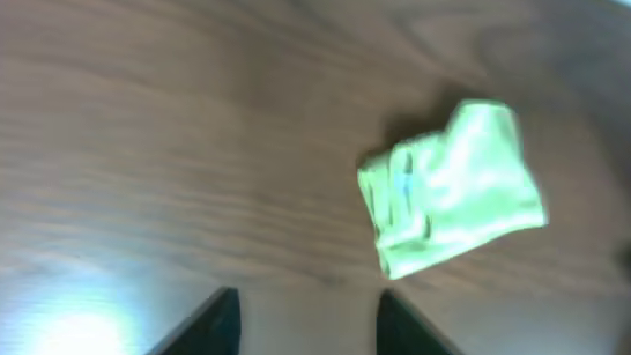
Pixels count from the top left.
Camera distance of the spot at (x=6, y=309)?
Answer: 24.6cm.
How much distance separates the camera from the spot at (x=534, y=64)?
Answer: 41.6cm.
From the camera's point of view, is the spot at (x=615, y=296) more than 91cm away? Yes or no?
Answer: No.
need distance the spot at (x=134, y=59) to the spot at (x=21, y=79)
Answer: 7.5cm.
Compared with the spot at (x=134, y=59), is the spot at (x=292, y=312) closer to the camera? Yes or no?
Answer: No.
